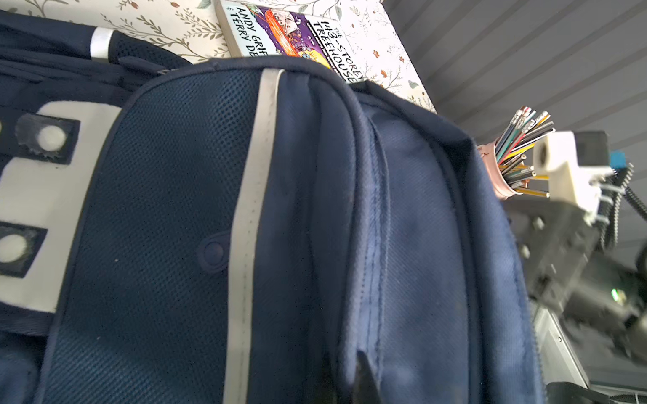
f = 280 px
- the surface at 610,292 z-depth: 19.9 cm
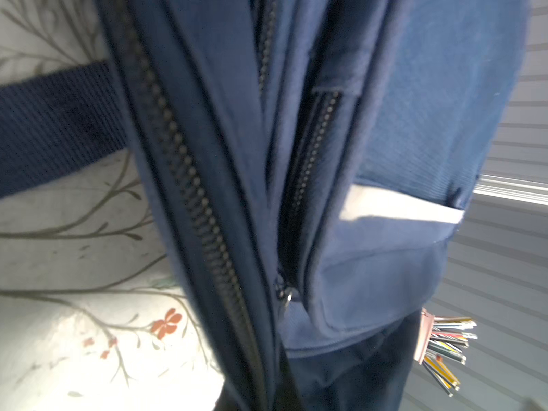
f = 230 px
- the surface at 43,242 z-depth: 6.7 cm
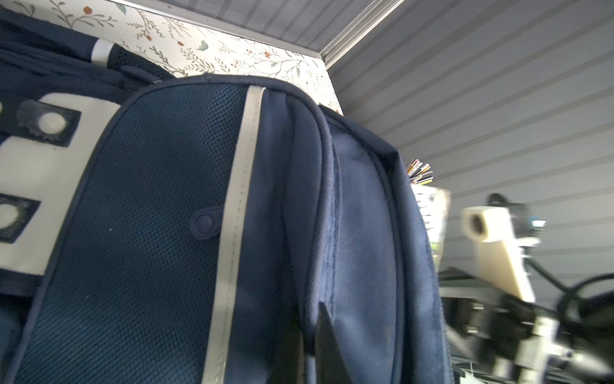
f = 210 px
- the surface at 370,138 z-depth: 13.6 cm
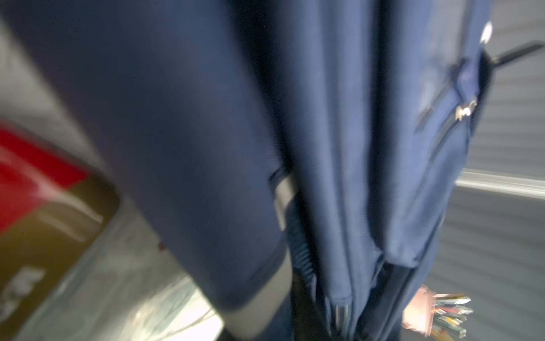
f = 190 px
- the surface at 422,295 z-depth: 46.4 cm
